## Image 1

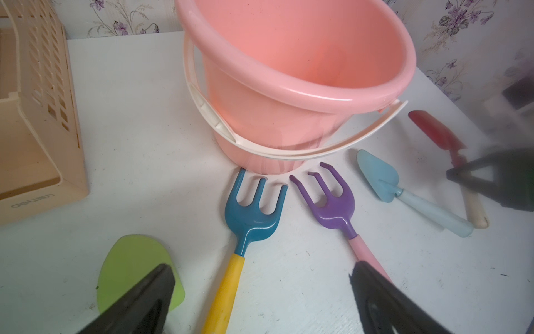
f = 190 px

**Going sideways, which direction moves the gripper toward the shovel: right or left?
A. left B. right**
B

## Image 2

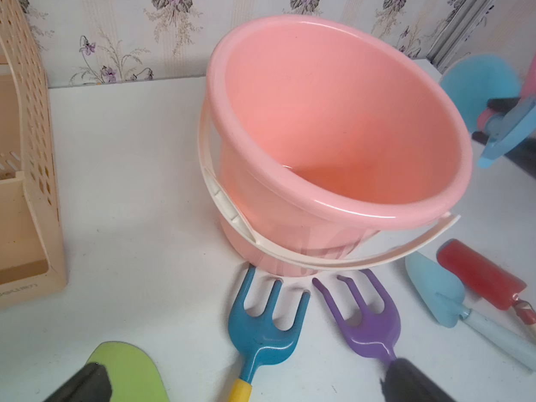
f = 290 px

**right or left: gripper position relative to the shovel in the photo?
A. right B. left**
B

